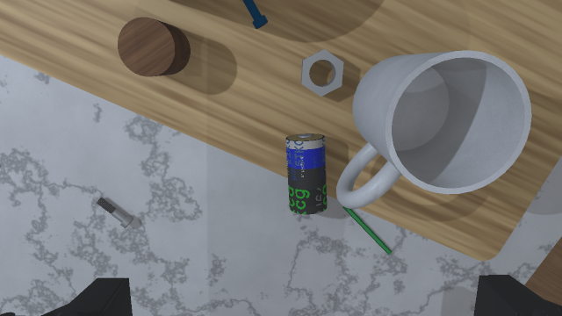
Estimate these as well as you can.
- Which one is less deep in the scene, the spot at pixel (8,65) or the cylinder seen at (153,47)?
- The cylinder seen at (153,47).
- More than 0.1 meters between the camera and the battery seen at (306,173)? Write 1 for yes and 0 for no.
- 1
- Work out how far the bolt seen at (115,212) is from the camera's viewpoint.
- 0.271 meters.
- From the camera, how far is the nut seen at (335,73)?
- 0.239 meters.
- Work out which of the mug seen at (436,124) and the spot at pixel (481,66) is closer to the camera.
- The spot at pixel (481,66).
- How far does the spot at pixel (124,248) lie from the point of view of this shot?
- 0.286 meters.
